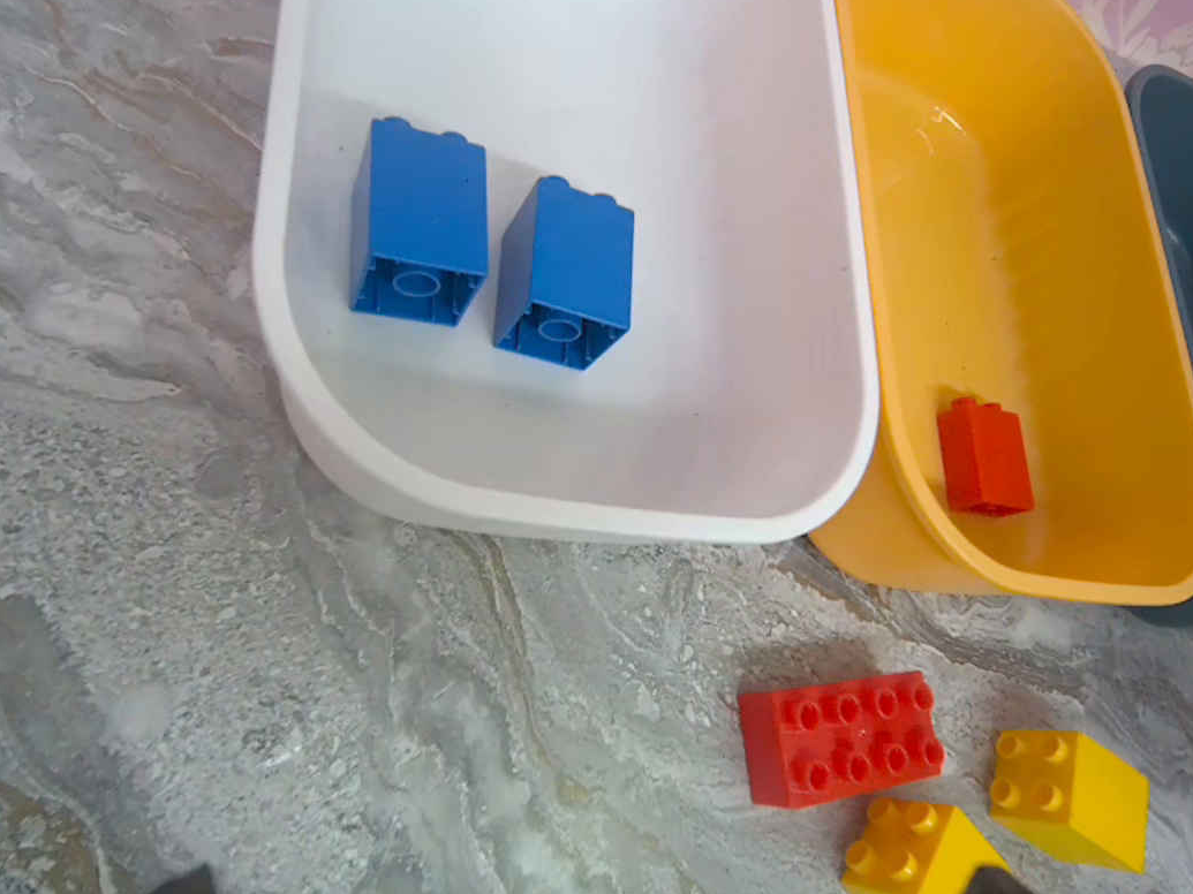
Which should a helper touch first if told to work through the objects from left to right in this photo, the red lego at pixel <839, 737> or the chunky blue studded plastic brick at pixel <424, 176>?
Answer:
the chunky blue studded plastic brick
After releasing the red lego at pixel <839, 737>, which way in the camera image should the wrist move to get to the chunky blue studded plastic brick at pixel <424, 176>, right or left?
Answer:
left
